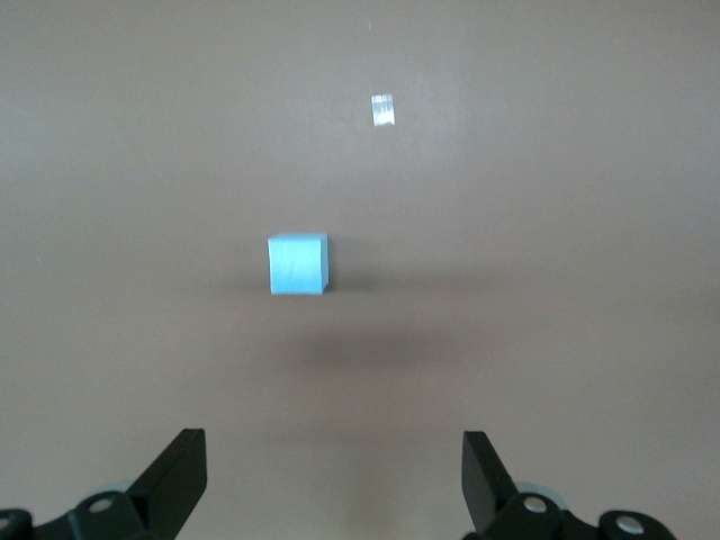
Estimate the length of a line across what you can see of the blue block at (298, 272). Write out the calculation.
Real size ≈ 6.6 cm
Edges: (298, 234), (298, 294)
Size in the image = 294 - 234 = 60 px
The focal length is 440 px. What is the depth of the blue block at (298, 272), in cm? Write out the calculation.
Depth = focal length × real size / size in the image = 440 × 6.6 / 60 = 48.4 cm
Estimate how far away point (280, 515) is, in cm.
62.2
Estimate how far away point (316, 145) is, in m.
0.509
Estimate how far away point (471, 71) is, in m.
0.483
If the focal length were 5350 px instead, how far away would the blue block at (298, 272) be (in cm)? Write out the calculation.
Depth = focal length × real size / size in the image = 5350 × 6.6 / 60 = 588.5 cm
